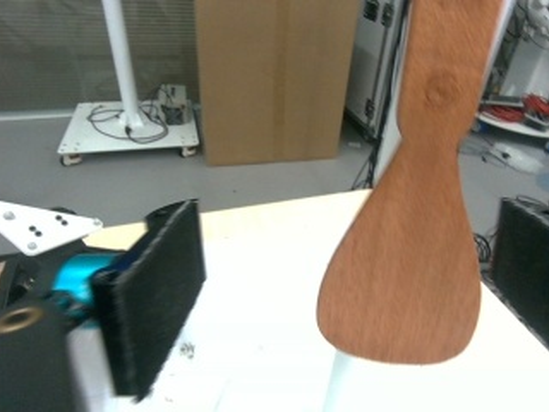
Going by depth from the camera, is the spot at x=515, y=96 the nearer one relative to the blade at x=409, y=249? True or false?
false

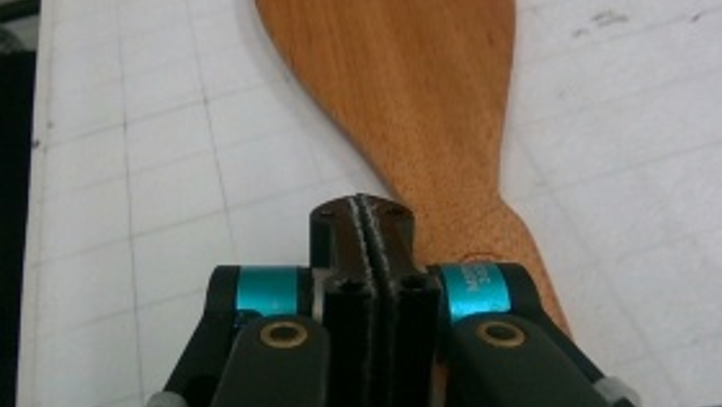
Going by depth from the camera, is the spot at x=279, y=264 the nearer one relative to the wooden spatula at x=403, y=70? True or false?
true

